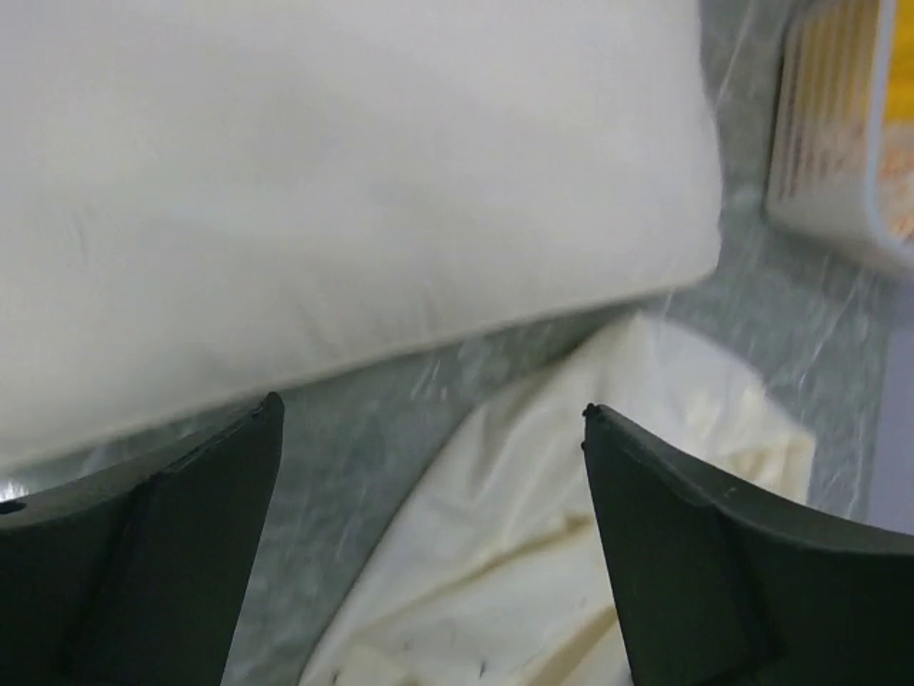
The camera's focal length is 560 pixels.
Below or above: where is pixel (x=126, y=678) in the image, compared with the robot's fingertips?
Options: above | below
below
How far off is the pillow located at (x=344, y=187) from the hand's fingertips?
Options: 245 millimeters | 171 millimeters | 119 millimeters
119 millimeters
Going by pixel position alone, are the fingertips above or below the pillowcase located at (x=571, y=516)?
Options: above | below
above
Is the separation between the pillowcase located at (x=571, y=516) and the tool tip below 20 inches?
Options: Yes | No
Yes
